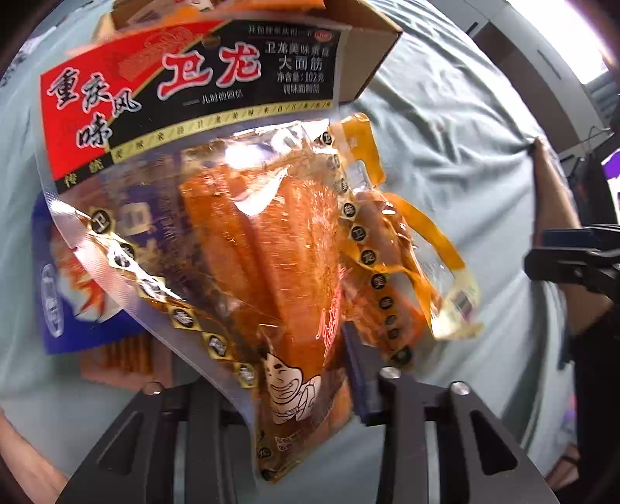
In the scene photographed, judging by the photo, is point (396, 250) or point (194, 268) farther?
point (396, 250)

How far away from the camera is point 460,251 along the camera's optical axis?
0.550ft

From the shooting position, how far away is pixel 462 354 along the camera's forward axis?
0.160 metres

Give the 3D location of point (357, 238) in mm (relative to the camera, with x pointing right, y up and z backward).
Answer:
(24, 13, -114)

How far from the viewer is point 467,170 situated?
180 mm

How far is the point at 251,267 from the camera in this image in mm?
76

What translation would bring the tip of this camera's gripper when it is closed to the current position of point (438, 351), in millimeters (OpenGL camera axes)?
(100, -31, -23)

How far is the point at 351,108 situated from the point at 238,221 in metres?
0.150

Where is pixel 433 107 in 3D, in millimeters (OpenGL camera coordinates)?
(128, 160, -179)

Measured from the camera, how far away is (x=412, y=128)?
0.556 feet

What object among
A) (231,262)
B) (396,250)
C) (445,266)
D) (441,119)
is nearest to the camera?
(231,262)

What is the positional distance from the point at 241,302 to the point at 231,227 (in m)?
0.025

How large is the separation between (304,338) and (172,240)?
0.058 metres

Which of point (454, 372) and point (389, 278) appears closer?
point (389, 278)

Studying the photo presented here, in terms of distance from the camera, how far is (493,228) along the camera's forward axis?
0.183m

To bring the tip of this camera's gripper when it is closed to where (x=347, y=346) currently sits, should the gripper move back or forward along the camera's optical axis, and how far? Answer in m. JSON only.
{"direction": "back", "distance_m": 0.040}

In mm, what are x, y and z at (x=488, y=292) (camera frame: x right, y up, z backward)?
(168, -26, -174)

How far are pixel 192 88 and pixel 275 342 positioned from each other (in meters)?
0.100

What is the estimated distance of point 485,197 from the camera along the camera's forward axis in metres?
0.184

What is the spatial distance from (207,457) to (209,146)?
0.338 feet

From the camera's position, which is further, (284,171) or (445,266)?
(445,266)

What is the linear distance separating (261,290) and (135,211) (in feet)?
0.191

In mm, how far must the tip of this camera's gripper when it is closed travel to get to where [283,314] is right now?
58

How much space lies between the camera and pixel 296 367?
7.6 cm

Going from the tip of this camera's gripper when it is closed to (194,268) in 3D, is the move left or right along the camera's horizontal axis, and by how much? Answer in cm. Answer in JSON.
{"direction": "left", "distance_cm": 3.9}

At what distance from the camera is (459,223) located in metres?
0.171

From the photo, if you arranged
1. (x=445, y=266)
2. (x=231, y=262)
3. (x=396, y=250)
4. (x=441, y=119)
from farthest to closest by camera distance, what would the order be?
(x=441, y=119), (x=445, y=266), (x=396, y=250), (x=231, y=262)
